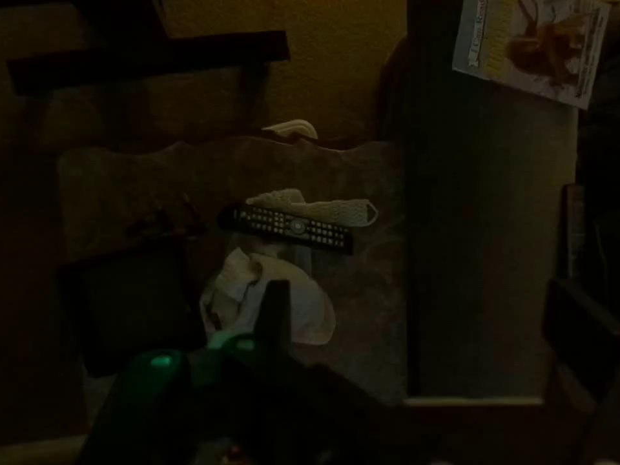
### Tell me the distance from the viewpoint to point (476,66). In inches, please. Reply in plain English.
The distance between the lens and point (476,66) is 22.2 inches.

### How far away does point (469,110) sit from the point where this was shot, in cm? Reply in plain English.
Point (469,110) has a depth from the camera of 59.7 centimeters.

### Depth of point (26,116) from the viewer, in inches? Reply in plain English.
Point (26,116) is at a depth of 46.2 inches.

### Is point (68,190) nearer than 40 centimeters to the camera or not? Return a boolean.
false

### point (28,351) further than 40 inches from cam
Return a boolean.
true

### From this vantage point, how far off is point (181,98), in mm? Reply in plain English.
Along the camera's viewing axis, point (181,98) is 1207 millimeters out.

